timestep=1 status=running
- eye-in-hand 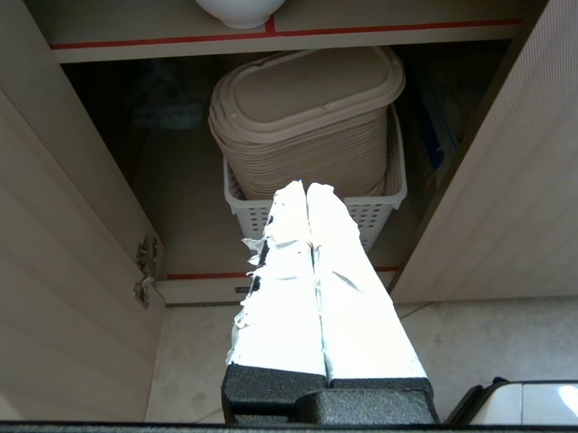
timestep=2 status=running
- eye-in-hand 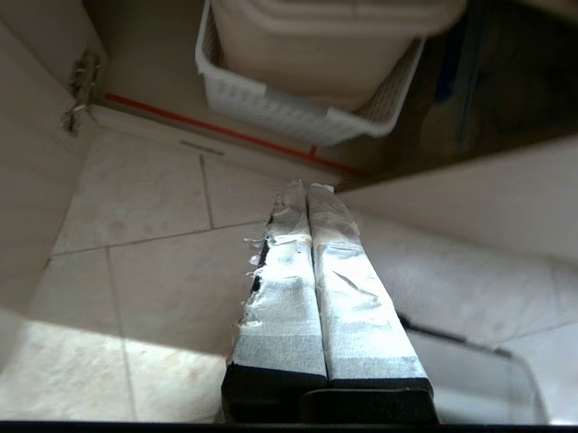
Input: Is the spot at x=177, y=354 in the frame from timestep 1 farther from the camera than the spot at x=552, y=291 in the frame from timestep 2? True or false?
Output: False.
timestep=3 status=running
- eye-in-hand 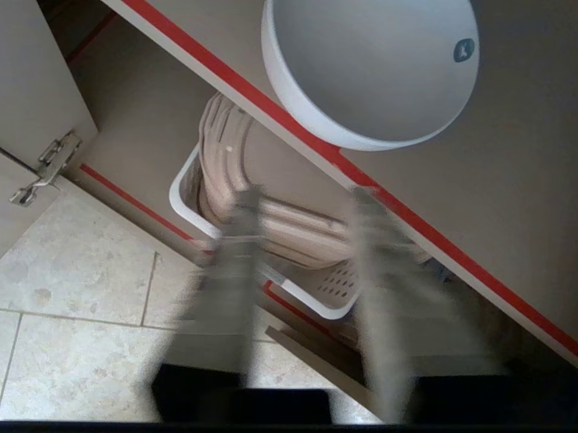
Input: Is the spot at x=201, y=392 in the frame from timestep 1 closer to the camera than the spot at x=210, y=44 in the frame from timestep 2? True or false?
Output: False.
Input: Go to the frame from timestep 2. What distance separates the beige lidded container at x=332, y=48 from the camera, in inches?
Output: 15.9 in.
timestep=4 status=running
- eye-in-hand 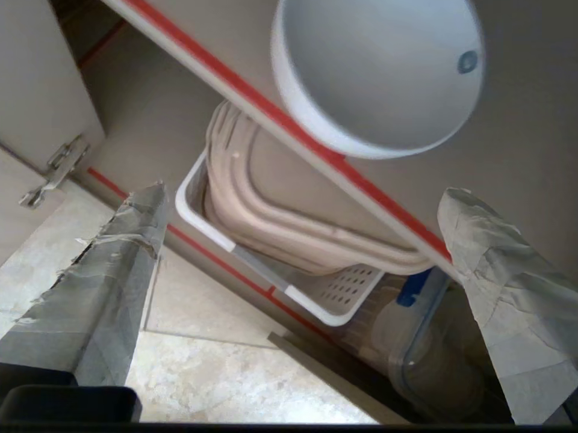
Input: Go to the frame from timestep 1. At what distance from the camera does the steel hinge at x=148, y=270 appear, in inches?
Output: 23.3 in.
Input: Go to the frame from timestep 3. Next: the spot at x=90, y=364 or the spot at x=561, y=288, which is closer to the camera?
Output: The spot at x=561, y=288.
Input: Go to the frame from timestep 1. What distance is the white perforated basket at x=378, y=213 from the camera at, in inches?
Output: 22.6 in.
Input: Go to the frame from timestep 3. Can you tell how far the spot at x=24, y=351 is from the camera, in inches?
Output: 23.1 in.
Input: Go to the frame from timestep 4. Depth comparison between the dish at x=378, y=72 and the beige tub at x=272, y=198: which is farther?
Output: The beige tub.
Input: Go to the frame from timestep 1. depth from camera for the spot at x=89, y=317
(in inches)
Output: 17.1 in.
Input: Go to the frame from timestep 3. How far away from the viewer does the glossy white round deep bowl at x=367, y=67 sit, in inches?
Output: 9.1 in.
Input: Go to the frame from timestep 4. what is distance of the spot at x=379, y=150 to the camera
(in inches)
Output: 7.4 in.
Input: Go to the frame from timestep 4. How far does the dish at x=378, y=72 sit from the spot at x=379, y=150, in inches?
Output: 2.8 in.
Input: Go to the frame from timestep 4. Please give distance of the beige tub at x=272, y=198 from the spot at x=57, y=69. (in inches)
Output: 8.9 in.
